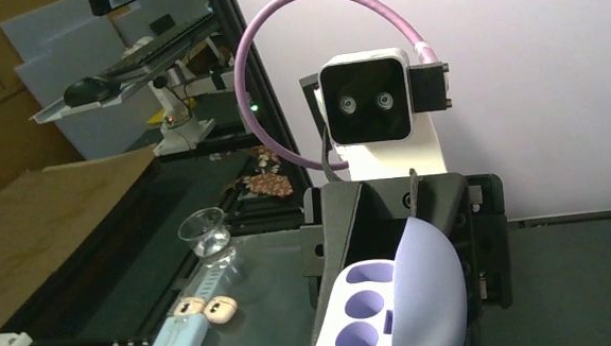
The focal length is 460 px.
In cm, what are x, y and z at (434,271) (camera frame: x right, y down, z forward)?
(3.6, 2.7, 12.6)

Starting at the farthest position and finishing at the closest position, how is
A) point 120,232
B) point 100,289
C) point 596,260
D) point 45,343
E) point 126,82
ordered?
1. point 120,232
2. point 100,289
3. point 45,343
4. point 126,82
5. point 596,260

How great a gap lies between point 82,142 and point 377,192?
12.102 feet

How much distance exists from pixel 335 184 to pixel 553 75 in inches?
21.81

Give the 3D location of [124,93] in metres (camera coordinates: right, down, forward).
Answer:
(-0.277, -0.123, 0.737)

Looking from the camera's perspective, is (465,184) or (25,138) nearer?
(465,184)

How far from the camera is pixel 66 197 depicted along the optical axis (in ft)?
9.272

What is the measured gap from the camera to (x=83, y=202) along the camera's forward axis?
269.0cm

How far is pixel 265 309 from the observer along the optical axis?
77.3cm

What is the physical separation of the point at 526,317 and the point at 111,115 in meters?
3.580

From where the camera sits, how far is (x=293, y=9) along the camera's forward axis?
68.7cm

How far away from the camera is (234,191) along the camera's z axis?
1144mm

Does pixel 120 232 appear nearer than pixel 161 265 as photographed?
No

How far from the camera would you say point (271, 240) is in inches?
36.44

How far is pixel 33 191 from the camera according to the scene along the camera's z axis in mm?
3094

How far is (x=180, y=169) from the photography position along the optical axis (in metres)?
3.081

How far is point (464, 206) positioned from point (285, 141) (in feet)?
2.051

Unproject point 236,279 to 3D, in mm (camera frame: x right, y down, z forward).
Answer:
(-123, 193, 865)

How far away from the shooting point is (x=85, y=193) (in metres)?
2.773

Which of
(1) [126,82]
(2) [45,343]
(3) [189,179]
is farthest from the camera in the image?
(3) [189,179]

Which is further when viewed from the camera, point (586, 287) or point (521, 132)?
point (521, 132)

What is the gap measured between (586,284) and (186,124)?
45.24 inches

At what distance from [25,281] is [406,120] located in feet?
7.806
